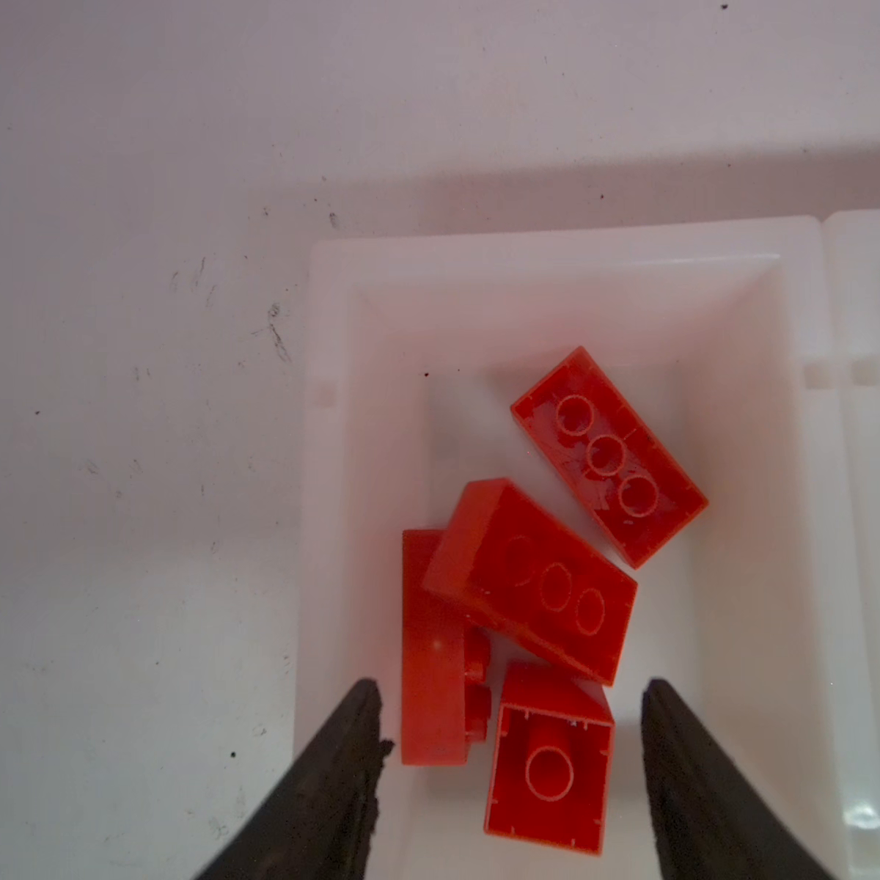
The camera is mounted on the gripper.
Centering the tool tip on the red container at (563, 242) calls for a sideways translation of 0.5 inches to the right.
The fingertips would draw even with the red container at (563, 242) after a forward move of 2.4 inches.
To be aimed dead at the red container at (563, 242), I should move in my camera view up.
